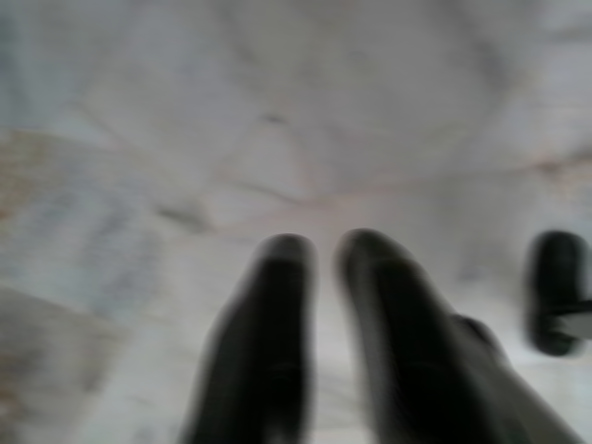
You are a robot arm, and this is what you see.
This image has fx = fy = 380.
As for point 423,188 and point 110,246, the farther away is point 110,246.
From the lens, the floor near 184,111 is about 70.3 cm away.
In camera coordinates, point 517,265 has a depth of 62.1 cm.
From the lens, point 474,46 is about 62.5 cm away.
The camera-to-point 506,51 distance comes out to 61.9 cm.
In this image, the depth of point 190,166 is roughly 70.4 cm.
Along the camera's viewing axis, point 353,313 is 8.4 cm out.
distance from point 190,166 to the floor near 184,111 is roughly 10.4 cm
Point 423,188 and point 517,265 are 20.0 cm apart.
